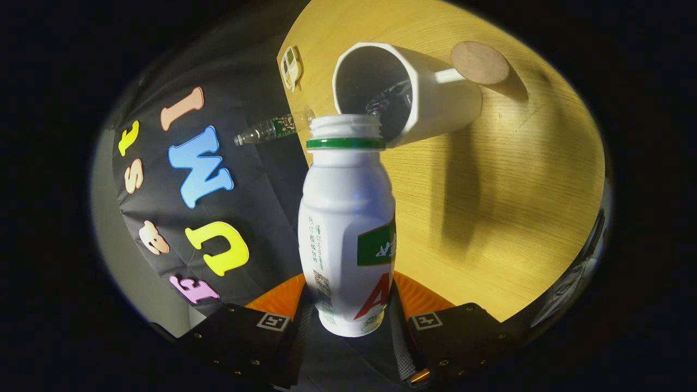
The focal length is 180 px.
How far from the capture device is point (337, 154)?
0.074 meters

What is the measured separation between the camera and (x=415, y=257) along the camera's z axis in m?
0.286

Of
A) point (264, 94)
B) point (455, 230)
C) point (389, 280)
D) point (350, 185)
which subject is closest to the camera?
point (350, 185)

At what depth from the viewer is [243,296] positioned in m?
0.698

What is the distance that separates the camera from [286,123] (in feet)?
1.312

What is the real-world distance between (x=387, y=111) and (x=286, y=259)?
0.903 metres

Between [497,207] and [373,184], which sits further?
[497,207]

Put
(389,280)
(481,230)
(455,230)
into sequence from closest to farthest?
(389,280) < (481,230) < (455,230)

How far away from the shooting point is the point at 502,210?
0.425 ft

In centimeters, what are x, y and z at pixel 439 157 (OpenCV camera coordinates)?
(9.7, -5.3, 17.7)

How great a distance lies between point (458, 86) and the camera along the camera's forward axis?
6.8 centimetres

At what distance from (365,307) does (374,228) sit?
0.219 feet

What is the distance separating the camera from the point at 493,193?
0.441ft

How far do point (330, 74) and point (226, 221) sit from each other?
0.795 metres

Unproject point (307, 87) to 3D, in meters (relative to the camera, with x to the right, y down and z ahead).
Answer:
(-0.119, -0.330, 0.357)

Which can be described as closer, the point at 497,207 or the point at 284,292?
the point at 284,292

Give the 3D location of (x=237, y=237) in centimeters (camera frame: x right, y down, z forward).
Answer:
(-55.6, 21.6, 68.3)

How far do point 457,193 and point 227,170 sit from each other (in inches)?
33.02

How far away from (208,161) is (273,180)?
0.356m

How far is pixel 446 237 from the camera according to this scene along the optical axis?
209 millimetres

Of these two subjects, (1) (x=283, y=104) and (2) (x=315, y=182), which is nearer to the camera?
(2) (x=315, y=182)

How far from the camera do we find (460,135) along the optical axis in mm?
142

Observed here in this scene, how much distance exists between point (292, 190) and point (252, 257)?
0.445m
